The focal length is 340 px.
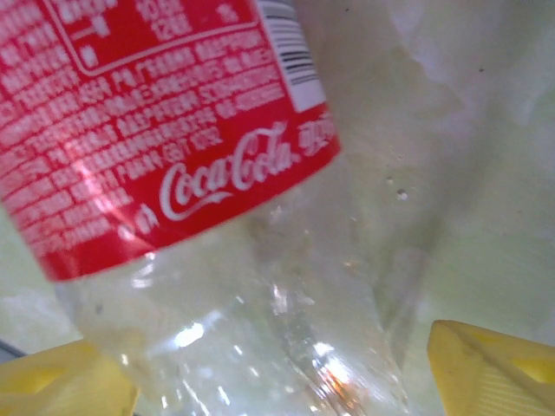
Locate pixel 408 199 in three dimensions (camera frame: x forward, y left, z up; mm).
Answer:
(97, -37, 3)

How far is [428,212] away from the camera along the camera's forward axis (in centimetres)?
9.8

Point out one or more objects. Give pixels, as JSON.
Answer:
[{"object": "cola bottle", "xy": [260, 285]}]

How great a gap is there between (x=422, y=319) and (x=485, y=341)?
1.32 inches

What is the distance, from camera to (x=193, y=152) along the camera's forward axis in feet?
0.189

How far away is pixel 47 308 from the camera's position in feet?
0.412

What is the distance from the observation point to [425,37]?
85 millimetres

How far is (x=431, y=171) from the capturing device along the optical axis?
94 millimetres

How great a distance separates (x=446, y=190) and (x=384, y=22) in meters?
0.048

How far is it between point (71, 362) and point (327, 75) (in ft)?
0.299

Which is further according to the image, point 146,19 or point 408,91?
point 408,91

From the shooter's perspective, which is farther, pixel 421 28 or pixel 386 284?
pixel 386 284

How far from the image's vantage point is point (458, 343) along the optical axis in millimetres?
78

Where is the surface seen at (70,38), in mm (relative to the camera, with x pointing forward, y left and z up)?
(51, 32, 26)

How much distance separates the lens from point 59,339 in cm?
13.0

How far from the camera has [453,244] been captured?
100 millimetres

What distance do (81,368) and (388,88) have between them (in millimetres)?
97

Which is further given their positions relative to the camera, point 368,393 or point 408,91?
point 368,393
